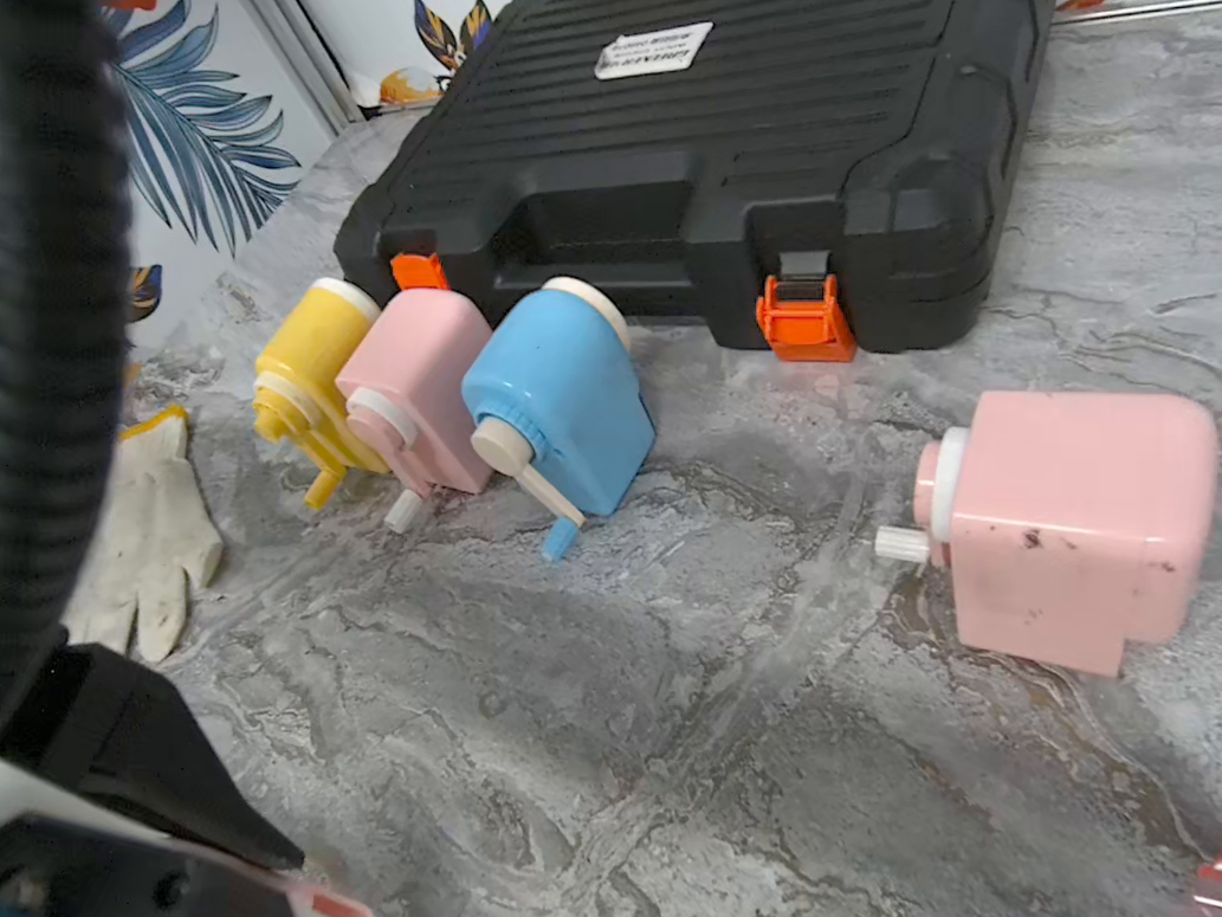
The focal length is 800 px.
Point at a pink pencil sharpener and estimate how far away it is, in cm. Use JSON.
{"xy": [1065, 497], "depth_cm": 22.1}
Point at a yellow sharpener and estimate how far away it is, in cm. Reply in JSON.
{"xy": [299, 404], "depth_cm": 40.6}
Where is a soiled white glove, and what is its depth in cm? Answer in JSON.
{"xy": [157, 547], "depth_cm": 48.3}
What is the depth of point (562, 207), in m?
0.423
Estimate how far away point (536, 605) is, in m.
0.368
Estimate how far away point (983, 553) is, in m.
0.234
